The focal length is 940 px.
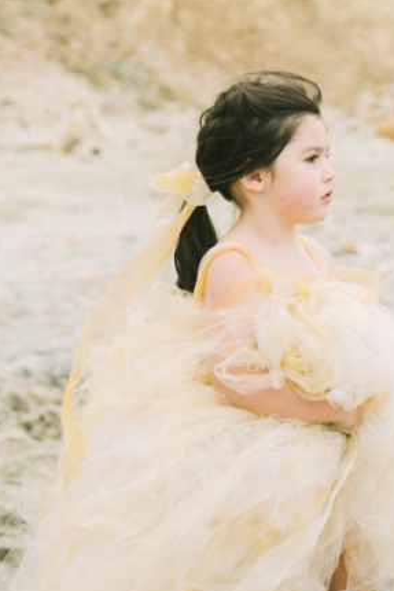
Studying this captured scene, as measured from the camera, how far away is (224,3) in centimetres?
1090

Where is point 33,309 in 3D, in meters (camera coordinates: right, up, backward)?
(-0.77, -0.07, -4.49)

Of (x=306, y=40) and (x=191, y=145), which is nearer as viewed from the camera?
(x=191, y=145)

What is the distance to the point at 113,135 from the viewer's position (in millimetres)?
9474

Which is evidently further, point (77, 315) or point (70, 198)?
point (70, 198)

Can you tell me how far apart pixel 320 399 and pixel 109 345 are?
489mm

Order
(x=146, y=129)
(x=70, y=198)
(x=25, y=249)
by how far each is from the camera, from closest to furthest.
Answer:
(x=25, y=249) < (x=70, y=198) < (x=146, y=129)

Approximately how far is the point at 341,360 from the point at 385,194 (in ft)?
19.2

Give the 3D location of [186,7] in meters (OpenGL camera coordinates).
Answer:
(-0.12, 3.24, -10.87)

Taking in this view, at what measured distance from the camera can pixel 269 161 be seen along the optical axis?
171cm

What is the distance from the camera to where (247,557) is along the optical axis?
1.54 meters

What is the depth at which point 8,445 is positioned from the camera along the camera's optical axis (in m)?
3.07

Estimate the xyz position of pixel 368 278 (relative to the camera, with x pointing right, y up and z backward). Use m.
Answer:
(0.34, 0.03, -1.83)

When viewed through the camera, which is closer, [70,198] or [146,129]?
[70,198]

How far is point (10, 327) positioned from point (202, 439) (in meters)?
2.78

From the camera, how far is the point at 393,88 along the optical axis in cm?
1057

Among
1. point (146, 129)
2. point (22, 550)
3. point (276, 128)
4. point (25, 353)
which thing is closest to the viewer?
point (276, 128)

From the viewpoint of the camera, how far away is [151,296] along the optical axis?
1858 millimetres

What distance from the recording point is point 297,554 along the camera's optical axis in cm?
150

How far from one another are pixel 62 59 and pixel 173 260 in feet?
29.0

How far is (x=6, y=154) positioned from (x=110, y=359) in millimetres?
7256

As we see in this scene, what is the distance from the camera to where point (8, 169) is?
8126 millimetres

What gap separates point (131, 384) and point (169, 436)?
161 mm
